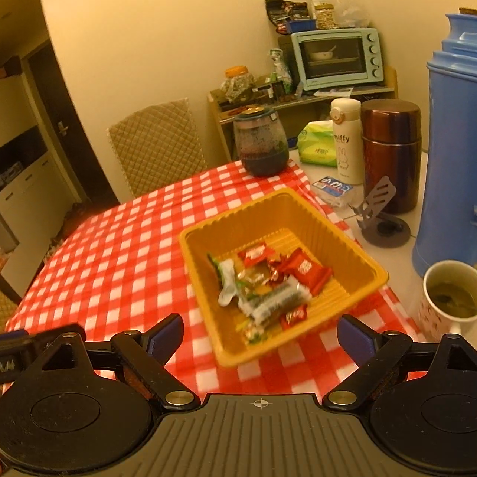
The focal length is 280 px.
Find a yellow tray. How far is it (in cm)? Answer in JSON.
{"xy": [283, 219], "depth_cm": 49.8}
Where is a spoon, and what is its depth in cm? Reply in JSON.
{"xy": [441, 298], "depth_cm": 28.6}
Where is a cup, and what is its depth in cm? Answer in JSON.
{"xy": [433, 322], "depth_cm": 25.8}
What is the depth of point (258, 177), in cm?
68.0
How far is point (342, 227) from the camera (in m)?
0.470
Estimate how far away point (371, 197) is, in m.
0.423
